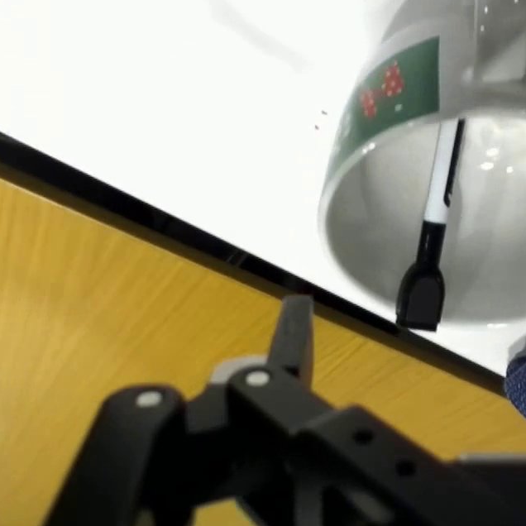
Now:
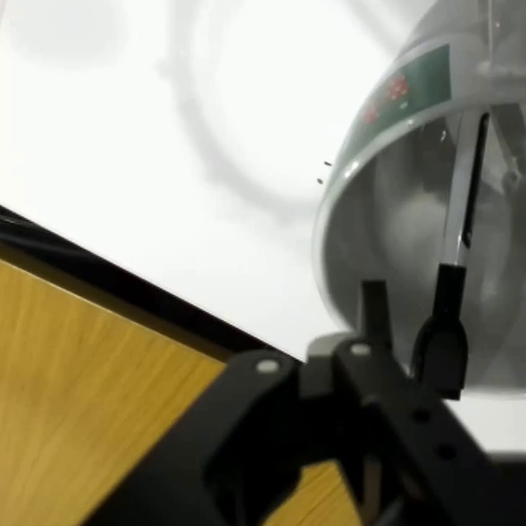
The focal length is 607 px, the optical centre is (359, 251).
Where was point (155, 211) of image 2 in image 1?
[163, 149]
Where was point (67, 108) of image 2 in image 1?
[78, 58]
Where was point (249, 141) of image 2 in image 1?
[251, 91]
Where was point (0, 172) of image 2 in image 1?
[15, 112]
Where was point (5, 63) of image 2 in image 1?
[17, 15]
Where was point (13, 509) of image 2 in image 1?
[37, 391]
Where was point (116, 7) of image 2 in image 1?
out of view
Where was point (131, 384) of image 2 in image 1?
[143, 292]
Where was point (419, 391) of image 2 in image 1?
on the gripper
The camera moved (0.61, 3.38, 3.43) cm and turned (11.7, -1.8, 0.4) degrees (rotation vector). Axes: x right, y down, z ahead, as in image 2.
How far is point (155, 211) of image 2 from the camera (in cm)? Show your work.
Same point in image 1: (163, 149)
Lens distortion: small
Without the rotation = (163, 149) rotated by (-11.7, 1.8, -0.4) degrees = (186, 276)
Disparity in y = 276 - 211 = 65 px
Pixels from centre = 276 - 251 = 25 px
Depth = (focal length × move down - pixels from centre × move ahead) / disparity = (607 × 3.38 - 25 × 3.43) / 65 = (2051.66 - 85.75) / 65 = 1965.91 / 65 = 30.2 cm
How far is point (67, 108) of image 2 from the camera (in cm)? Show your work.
Same point in image 1: (78, 58)
Lens distortion: small
Without the rotation = (78, 58) rotated by (-11.7, 1.8, -0.4) degrees = (111, 191)
Disparity in y = 191 - 108 = 83 px
Pixels from centre = 191 - 251 = -60 px
Depth = (focal length × move down - pixels from centre × move ahead) / disparity = (607 × 3.38 - (-60) × 3.43) / 83 = (2051.66 - (-205.8)) / 83 = 2257.46 / 83 = 27.2 cm
